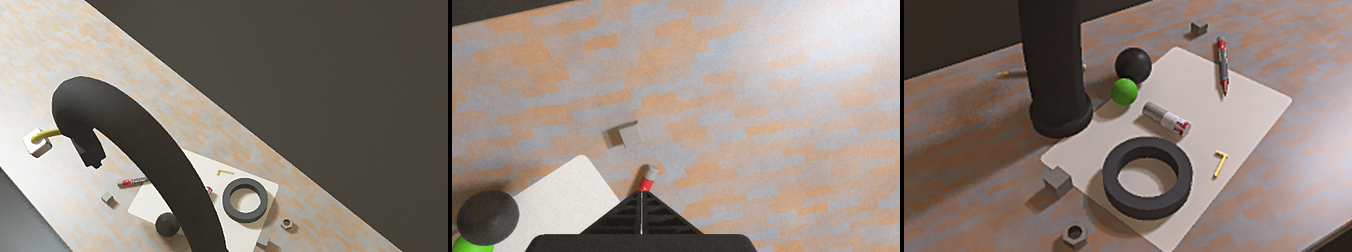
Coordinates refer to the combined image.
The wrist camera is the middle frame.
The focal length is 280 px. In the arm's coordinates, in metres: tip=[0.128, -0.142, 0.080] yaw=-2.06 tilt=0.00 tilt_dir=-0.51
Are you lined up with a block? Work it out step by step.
Block: pixel (631, 134)
Going straight down, the gripper lands at: (642, 139)
Offset right in the picture: about -0.011 m
Offset up in the picture: about 0.010 m
Picture right, in the arm's axes = (cos(yaw), sin(yaw)) = (cos(-2.06), sin(-2.06)) = (-0.470, -0.883)
Picture up, in the arm's axes = (-sin(yaw), cos(yaw)) = (0.883, -0.470)
Move = offset right * picture right + offset up * picture up = -0.011 * (-0.470, -0.883) + 0.010 * (0.883, -0.470) = (0.014, 0.005) m
Goal = tip + move = (0.128, -0.142) + (0.014, 0.005) = (0.142, -0.137) m
Length of the move = sqrt(0.014^2 + 0.005^2) = 0.015 m
Lined up (within 0.02 m)? 0.015 < 0.02, so yes
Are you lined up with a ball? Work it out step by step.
Ball: pixel (488, 218)
Going straight down, the gripper lands at: (642, 139)
Offset right in the picture: about -0.148 m
Offset up in the picture: about -0.065 m
Picture right, in the arm's axes = (cos(yaw), sin(yaw)) = (cos(-2.06), sin(-2.06)) = (-0.470, -0.883)
Picture up, in the arm's axes = (-sin(yaw), cos(yaw)) = (0.883, -0.470)
Move = offset right * picture right + offset up * picture up = -0.148 * (-0.470, -0.883) + (-0.065) * (0.883, -0.470) = (0.012, 0.161) m
Goal = tip + move = (0.128, -0.142) + (0.012, 0.161) = (0.140, 0.019) m
Length of the move = sqrt(0.012^2 + 0.161^2) = 0.161 m
Lined up (within 0.02 m)? 0.161 >= 0.02, so no
